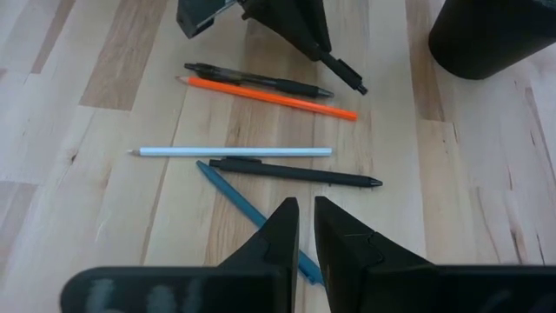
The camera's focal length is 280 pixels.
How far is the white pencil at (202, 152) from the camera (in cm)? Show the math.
True span ≈ 17.6 cm
Opposite edges: (127, 152), (332, 152)
Span in the image = 332 - 127 = 205 px
Depth = focal length · true span / span in the image = 280 · 17.6 / 205 = 24.0 cm
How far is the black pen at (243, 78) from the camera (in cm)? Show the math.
True span ≈ 14.5 cm
Opposite edges: (184, 67), (333, 96)
Span in the image = √((333 - 184)² + (96 - 67)²) = 152 px
Depth = focal length · true span / span in the image = 280 · 14.5 / 152 = 26.7 cm
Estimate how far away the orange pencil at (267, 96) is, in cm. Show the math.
True span ≈ 17.2 cm
Opposite edges: (178, 77), (357, 116)
Span in the image = √((357 - 178)² + (116 - 77)²) = 183 px
Depth = focal length · true span / span in the image = 280 · 17.2 / 183 = 26.3 cm
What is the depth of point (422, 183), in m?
0.250
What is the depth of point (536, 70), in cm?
30.8
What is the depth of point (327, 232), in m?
0.086
